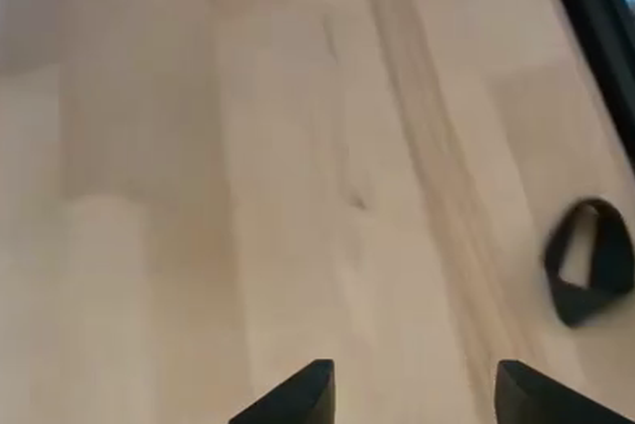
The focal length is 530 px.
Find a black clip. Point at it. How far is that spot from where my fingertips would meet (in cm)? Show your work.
Where the fingertips would meet: at (414, 384), depth: about 11.0 cm
Black clip: at (591, 262), depth: about 22.6 cm
Forward = object depth - fingertip depth = 22.6 - 11.0 = 11.6 cm
Right of the fingertips: about 8.7 cm
Down from the fingertips: about -3.2 cm
Straight-line distance = sqrt(forward^2 + right^2 + down^2) = sqrt(11.6^2 + 8.7^2 + (-3.2)^2) = 14.8 cm
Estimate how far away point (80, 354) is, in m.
0.256
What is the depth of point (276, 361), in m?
0.239
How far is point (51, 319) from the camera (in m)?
0.264
